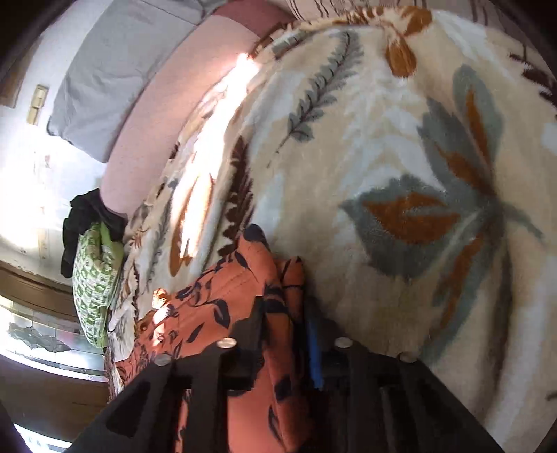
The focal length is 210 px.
Measured from the camera, the surface at (439,202) is 9.1 centimeters away.
The range from the camera to the surface at (412,207) is 10.1 centimeters.
From where the picture was taken, the surface at (140,101) is about 37.5 centimeters away.
The surface at (272,395) has a depth from the camera of 8.8 centimeters.
In this image, the depth of the surface at (303,71) is roughly 20.7 centimeters.
In the real scene, the surface at (292,409) and the surface at (439,202) are separated by 12.9 centimeters, point to point.
The surface at (188,123) sits 39.2 centimeters from the camera.
